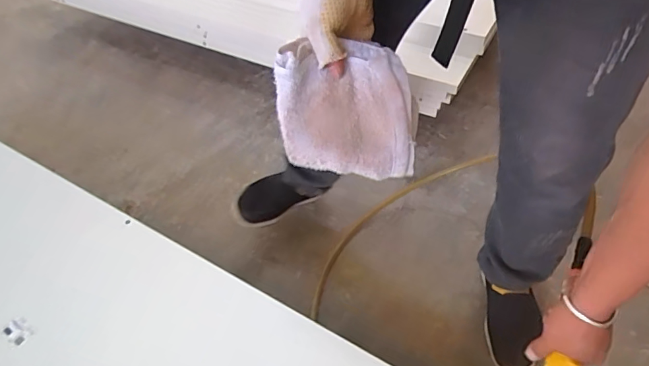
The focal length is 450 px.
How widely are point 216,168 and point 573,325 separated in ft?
2.907

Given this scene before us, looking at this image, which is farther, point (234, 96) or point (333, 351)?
point (234, 96)

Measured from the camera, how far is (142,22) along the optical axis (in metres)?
1.645

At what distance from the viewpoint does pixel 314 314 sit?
35.02 inches

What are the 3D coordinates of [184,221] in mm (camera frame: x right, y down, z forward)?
(-329, 91, 1048)

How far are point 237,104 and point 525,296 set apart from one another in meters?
0.919

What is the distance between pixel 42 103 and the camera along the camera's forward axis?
1.375 metres

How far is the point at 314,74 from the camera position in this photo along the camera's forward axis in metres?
0.501

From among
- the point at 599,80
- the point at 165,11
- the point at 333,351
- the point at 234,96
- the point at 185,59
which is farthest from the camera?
the point at 165,11

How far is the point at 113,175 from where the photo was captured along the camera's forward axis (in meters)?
1.168

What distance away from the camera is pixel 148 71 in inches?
58.13

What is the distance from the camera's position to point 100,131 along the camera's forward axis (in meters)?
1.315

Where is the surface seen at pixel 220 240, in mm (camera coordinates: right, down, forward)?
(-237, 130, 1019)

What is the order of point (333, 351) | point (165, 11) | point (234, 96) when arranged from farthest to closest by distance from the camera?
point (165, 11) → point (234, 96) → point (333, 351)

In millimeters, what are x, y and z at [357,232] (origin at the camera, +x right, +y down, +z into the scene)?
(76, 112, 1018)

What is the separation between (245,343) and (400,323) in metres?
0.593

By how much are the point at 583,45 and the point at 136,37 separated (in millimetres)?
1499

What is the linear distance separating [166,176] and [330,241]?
469mm

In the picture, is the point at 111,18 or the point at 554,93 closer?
the point at 554,93

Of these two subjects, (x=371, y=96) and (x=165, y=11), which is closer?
(x=371, y=96)

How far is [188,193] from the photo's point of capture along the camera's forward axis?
1105 mm

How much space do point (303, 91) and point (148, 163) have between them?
823mm

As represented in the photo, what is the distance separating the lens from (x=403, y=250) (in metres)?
0.996
